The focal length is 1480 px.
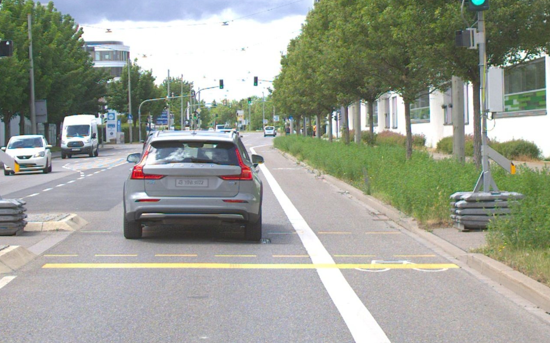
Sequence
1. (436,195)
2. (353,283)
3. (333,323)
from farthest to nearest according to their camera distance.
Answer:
(436,195) → (353,283) → (333,323)

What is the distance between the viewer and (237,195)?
61.3 feet

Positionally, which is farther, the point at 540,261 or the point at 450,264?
the point at 450,264

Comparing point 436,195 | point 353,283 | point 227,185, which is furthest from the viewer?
point 436,195

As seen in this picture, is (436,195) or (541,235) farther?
(436,195)

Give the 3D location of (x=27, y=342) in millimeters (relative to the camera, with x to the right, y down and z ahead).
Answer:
(-1771, 1222, 10607)

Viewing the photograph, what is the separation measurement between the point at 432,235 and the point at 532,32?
8441 millimetres

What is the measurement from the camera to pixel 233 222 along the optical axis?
61.0 ft

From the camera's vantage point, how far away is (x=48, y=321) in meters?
11.8

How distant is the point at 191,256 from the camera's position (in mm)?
17695

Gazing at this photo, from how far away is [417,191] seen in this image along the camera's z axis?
23.8 m

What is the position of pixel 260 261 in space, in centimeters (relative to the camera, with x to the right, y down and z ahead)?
(-17, 104, 1718)

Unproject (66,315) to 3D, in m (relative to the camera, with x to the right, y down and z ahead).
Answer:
(-1.71, 1.18, 12.19)

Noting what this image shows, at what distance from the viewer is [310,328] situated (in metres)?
11.5

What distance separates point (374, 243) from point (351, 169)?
19.9 m

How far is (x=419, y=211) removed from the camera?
23.7 m

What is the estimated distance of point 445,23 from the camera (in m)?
26.7

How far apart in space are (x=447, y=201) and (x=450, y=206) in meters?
0.18

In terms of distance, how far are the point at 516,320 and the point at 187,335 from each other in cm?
274

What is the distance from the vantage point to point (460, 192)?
22.1 meters

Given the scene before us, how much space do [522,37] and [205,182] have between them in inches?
431

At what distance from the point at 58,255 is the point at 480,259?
5002 millimetres

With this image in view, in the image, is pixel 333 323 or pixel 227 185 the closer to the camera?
pixel 333 323
